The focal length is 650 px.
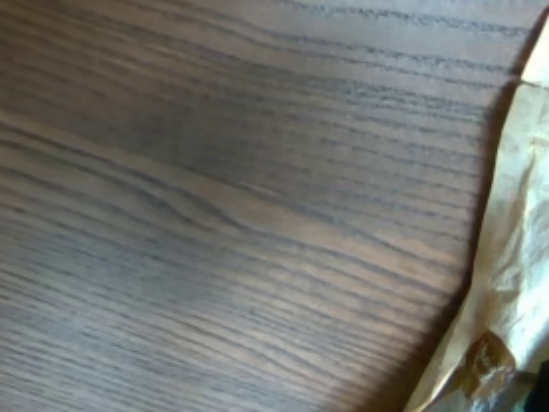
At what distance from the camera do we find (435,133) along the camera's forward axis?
0.212m

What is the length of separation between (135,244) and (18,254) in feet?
0.138

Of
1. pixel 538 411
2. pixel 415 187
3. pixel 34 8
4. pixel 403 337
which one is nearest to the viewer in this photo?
pixel 538 411

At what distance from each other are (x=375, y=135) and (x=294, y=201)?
0.034m

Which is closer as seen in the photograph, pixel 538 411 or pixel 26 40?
pixel 538 411

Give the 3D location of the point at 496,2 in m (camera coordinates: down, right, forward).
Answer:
(-0.062, 0.067, 0.198)

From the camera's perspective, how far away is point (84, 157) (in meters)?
0.209

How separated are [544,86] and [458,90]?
2.5cm

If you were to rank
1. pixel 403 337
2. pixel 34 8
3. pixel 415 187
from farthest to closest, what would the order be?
pixel 403 337
pixel 415 187
pixel 34 8

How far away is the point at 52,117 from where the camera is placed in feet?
0.668

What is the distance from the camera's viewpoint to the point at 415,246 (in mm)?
226

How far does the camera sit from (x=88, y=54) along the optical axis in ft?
0.646

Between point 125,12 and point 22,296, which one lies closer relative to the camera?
point 125,12

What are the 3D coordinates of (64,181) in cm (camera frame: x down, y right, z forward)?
(-0.8, -7.1, 21.2)

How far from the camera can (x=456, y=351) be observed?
0.749 feet

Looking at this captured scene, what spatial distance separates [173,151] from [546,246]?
0.387 feet

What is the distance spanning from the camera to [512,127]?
20.8 cm

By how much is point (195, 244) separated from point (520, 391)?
111 millimetres

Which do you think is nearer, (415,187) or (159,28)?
(159,28)

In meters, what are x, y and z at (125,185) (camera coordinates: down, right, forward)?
(-0.007, -0.050, 0.213)

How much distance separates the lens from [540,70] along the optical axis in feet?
0.668

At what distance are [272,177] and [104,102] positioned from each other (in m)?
0.060

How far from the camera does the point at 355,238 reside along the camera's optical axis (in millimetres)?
224
